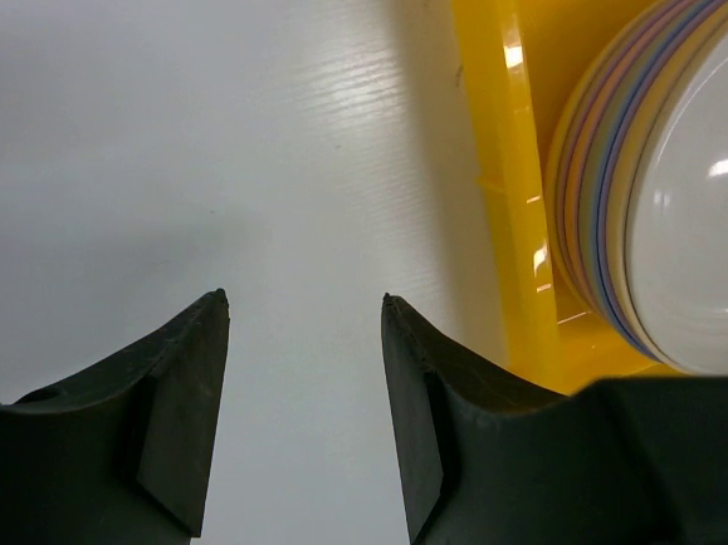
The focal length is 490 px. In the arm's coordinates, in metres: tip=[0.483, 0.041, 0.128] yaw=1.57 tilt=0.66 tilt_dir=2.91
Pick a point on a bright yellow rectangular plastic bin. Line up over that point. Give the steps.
Bright yellow rectangular plastic bin: pixel (540, 5)
Going straight down, the gripper lands at: (279, 230)
Error right in the image ≈ 0.136 m
Error up in the image ≈ 0.113 m
Image right, in the arm's axes = (cos(yaw), sin(yaw)) = (cos(1.57), sin(1.57)) = (0.001, 1.000)
Image up, in the arm's axes = (-sin(yaw), cos(yaw)) = (-1.000, 0.001)
Move = error right * image right + error up * image up = 0.136 * (0.001, 1.000) + 0.113 * (-1.000, 0.001) = (-0.113, 0.136) m
New position = tip + move = (0.483, 0.041) + (-0.113, 0.136) = (0.370, 0.177) m
Length of the move = sqrt((-0.113)^2 + 0.136^2) = 0.177 m
Lined up before moving (within 0.02 m)? 0.177 >= 0.02, so no
